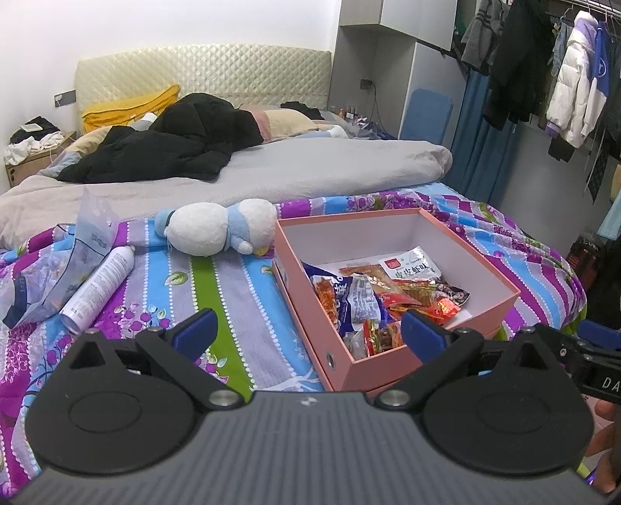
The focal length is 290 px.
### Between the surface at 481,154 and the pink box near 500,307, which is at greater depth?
The surface at 481,154

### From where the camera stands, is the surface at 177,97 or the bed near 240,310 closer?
The bed near 240,310

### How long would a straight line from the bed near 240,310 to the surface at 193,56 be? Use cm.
About 175.6 cm

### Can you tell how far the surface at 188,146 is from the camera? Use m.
About 0.805 m

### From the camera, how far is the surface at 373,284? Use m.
About 0.529 m

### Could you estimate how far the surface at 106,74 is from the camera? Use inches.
About 48.9 in

